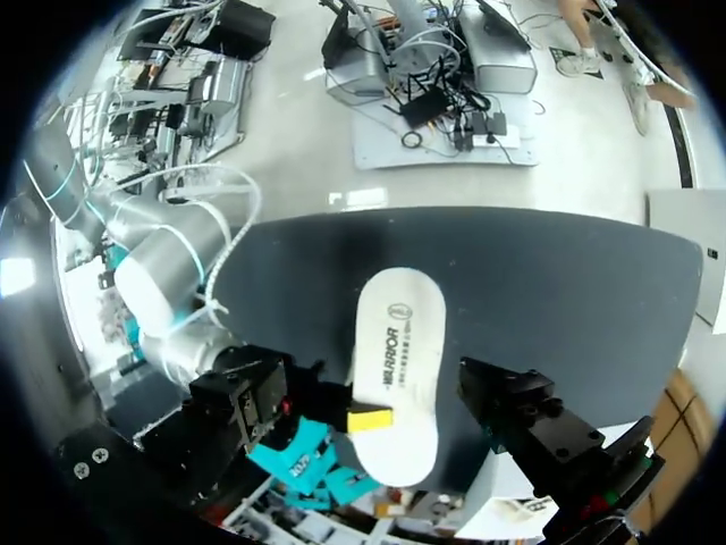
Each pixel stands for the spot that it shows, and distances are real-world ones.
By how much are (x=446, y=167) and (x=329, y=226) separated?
0.75 m

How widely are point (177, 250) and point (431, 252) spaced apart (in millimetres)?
315

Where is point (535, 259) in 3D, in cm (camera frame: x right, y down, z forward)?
(20.7, -2.5, 24.7)

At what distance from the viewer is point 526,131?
24.97 inches

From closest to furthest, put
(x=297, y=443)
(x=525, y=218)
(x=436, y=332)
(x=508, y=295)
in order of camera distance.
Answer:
(x=436, y=332) → (x=525, y=218) → (x=508, y=295) → (x=297, y=443)

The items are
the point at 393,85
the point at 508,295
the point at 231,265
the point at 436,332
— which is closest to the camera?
the point at 436,332

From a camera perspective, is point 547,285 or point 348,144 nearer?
point 547,285

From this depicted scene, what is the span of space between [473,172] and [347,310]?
0.81 meters

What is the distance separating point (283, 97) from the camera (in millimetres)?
1117

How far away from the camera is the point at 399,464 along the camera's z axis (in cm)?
19.4

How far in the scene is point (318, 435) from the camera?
18.69 inches

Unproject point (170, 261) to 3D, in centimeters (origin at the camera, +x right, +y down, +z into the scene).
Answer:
(-22.1, -1.9, 19.9)

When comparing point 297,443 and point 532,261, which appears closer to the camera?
point 532,261

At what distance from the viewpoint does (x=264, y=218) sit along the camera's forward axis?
1424mm

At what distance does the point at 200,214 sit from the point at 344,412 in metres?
0.28

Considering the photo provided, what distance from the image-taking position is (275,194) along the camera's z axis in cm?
133.2

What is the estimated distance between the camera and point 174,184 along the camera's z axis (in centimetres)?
199.9

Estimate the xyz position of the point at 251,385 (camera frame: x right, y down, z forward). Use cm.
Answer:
(-4.2, 3.7, 7.1)

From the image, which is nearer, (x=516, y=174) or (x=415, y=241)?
(x=415, y=241)

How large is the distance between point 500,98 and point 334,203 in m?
0.93

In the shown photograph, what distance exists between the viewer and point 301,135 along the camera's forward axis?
114.2 cm

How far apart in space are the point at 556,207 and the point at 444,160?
1.655 feet

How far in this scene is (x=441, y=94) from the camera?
0.70 meters
